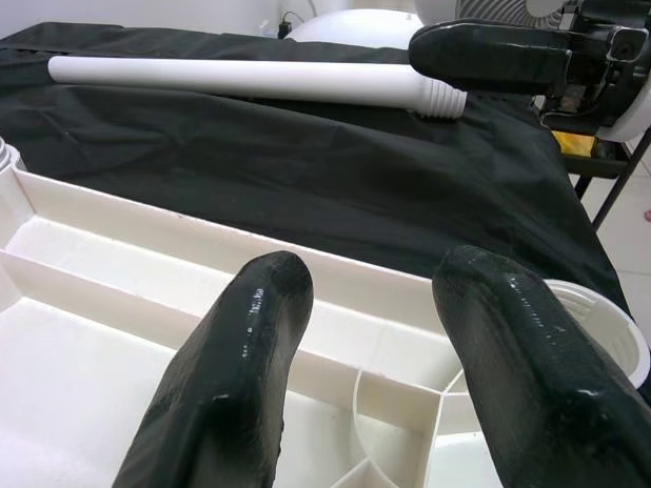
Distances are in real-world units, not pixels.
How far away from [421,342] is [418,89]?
0.252 m

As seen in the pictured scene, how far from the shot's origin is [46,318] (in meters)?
0.205

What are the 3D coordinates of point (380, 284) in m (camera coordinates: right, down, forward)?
(0.025, 0.018, 0.193)

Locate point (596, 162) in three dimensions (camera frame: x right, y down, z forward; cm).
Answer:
(50.7, -15.3, 78.3)

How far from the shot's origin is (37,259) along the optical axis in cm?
22.4

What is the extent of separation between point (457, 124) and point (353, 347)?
24.6cm

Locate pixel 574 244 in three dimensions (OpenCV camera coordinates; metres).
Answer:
(0.151, 0.000, 0.254)

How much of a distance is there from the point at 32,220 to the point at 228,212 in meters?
0.108

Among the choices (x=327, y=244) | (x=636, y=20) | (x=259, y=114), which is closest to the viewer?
(x=636, y=20)

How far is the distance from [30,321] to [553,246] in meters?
0.280

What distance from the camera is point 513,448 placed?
0.065m

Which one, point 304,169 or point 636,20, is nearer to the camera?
point 636,20

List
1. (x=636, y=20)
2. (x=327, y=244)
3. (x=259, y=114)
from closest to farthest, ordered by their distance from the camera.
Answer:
(x=636, y=20), (x=327, y=244), (x=259, y=114)

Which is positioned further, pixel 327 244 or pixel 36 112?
pixel 36 112

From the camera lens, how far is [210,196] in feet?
0.908

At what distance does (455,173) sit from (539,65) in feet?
0.352

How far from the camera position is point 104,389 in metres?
0.179

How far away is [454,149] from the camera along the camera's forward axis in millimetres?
323

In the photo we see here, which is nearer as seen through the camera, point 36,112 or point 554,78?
point 554,78

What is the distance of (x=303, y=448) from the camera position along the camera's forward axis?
0.158m

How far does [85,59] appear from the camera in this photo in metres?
0.393

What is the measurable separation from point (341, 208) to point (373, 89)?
15.0 centimetres

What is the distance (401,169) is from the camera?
300 millimetres
